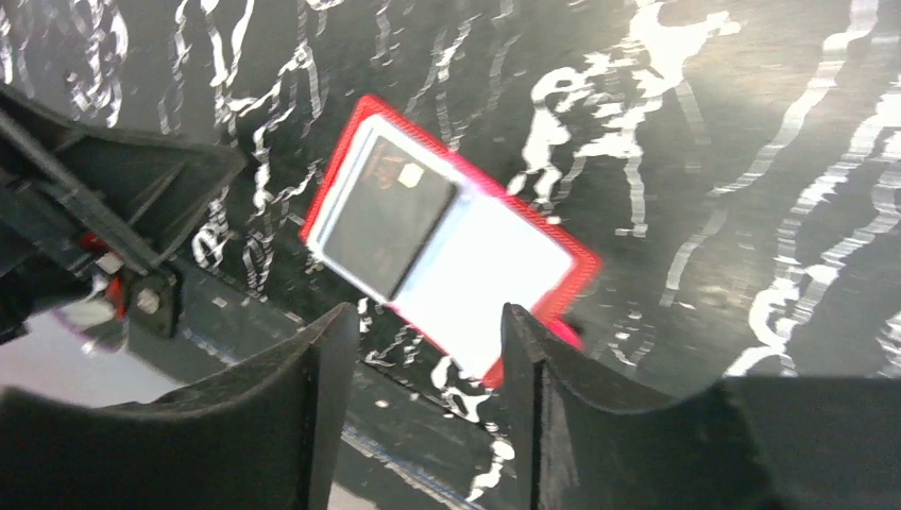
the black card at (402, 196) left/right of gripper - Left
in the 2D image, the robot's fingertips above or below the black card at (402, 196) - Below
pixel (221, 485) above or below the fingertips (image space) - Below
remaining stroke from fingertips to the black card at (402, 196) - 4.3 inches
